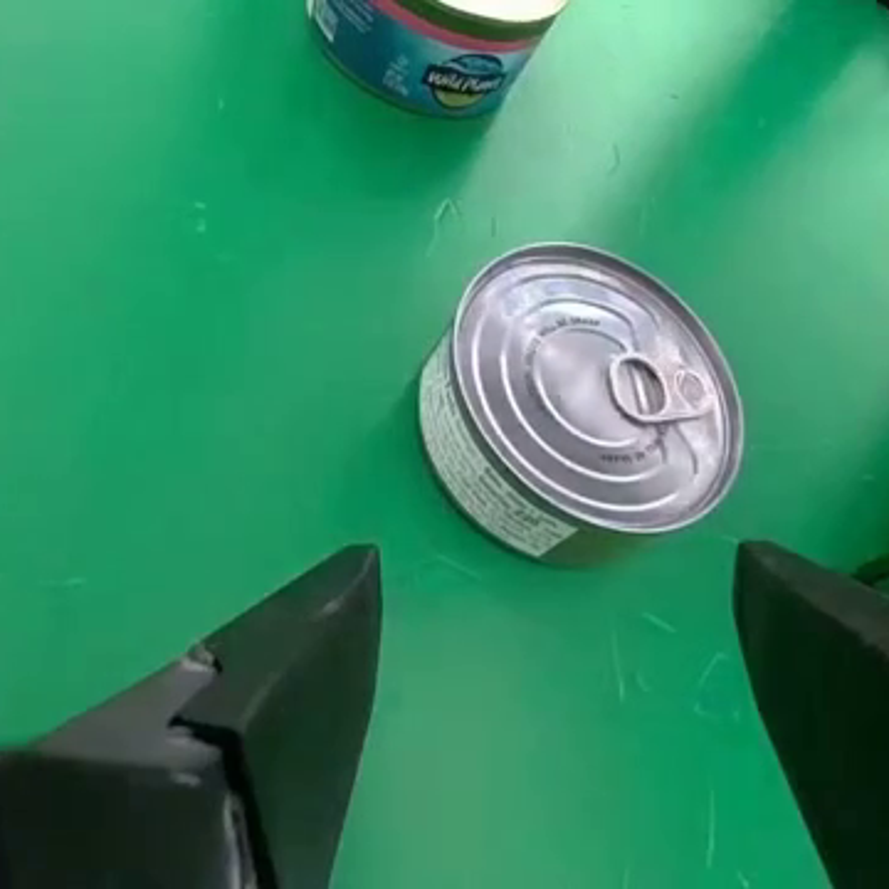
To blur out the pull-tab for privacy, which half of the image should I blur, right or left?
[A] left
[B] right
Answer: [B] right
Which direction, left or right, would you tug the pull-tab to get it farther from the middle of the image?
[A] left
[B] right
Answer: [B] right
